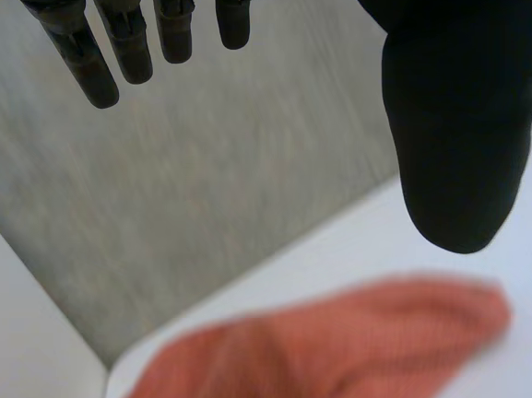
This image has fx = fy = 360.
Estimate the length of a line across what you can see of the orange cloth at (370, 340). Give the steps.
Actual size: about 33.5 cm
Edge pixels: (174, 340), (496, 340)
Size in pixels = 496 - 174 = 322 px
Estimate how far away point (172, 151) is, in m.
0.56
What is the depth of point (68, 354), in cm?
49.2
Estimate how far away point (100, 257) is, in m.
0.55
